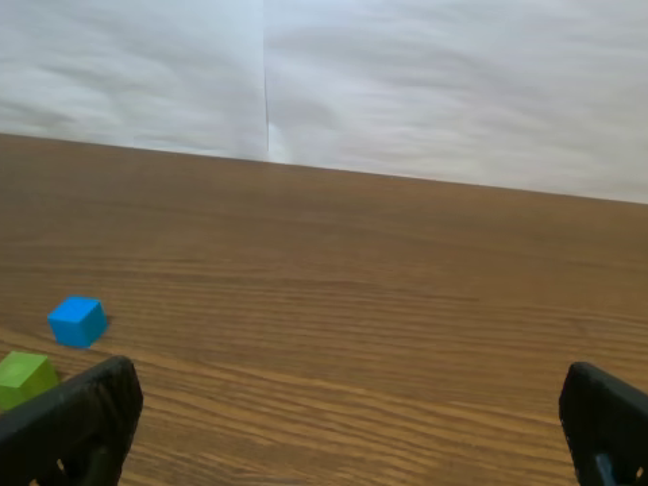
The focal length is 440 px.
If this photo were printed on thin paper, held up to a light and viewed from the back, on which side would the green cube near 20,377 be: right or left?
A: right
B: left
A: right
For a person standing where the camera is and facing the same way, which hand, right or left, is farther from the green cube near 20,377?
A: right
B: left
A: right
